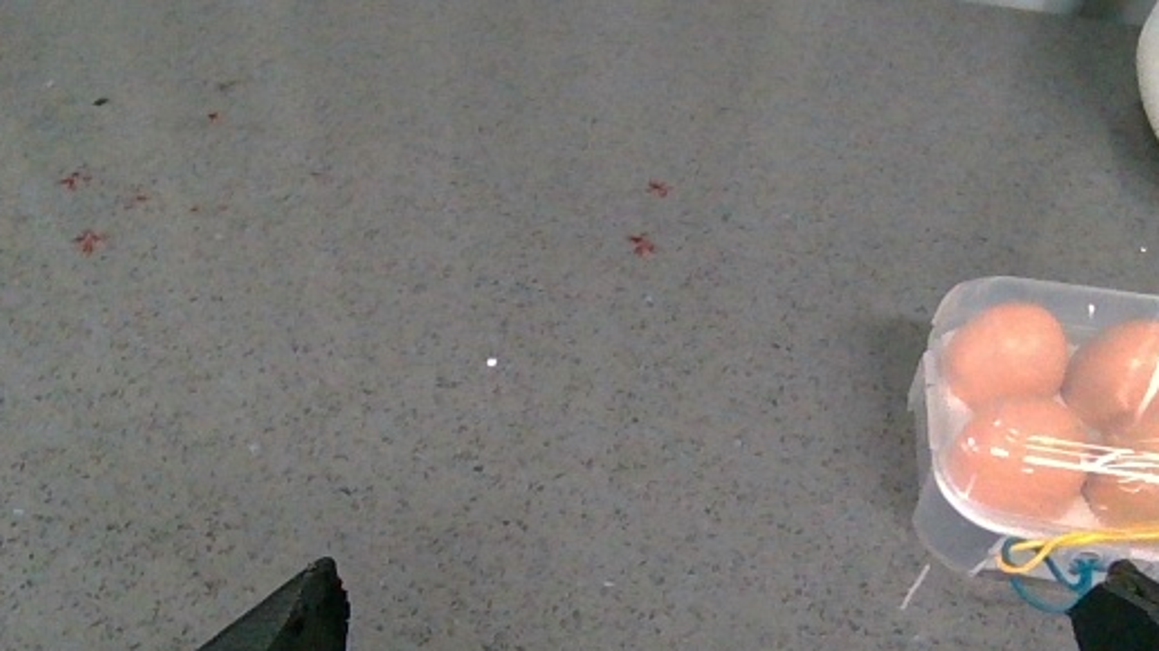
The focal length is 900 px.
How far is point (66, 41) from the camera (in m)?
0.529
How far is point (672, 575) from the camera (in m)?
0.304
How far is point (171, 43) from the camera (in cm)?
53.5
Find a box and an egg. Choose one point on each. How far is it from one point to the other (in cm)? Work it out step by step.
Box: at (1083, 420), depth: about 29.2 cm
Egg: at (1014, 349), depth: about 30.9 cm
Gap across the image: about 2.9 cm
Depth gap = 30.9 - 29.2 = 1.7 cm
Distance = sqrt(gap across the image^2 + depth gap^2) = sqrt(2.9^2 + 1.7^2) = 3.4 cm
